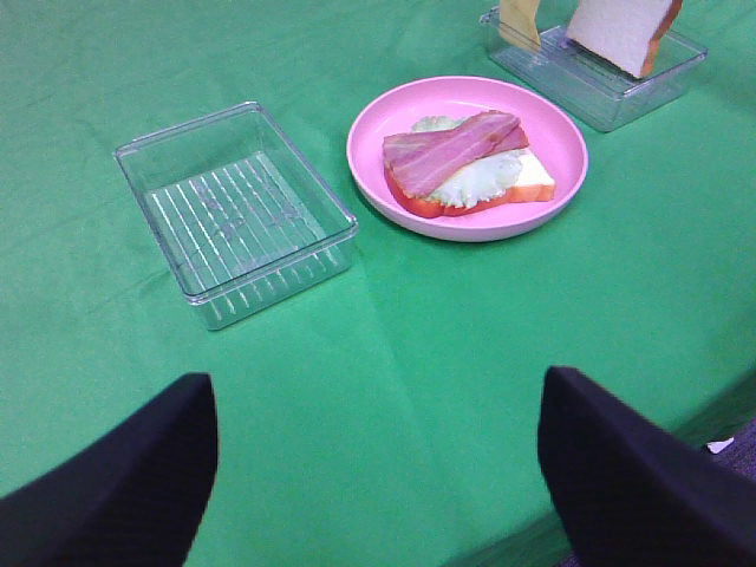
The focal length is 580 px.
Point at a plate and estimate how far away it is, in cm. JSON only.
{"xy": [457, 97], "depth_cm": 58.5}
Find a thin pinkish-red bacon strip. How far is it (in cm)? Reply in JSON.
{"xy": [421, 160], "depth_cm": 50.7}
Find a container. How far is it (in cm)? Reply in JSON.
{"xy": [251, 227], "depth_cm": 49.7}
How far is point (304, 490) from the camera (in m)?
0.353
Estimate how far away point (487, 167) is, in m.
0.502
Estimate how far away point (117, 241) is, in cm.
48.9
